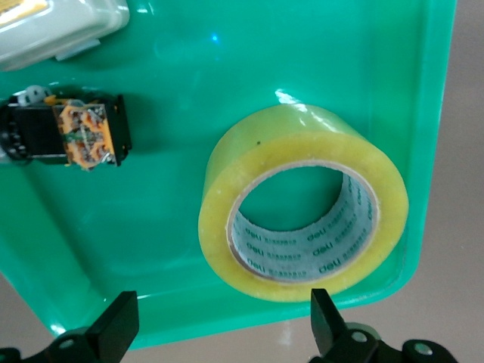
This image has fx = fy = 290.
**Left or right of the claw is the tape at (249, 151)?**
right

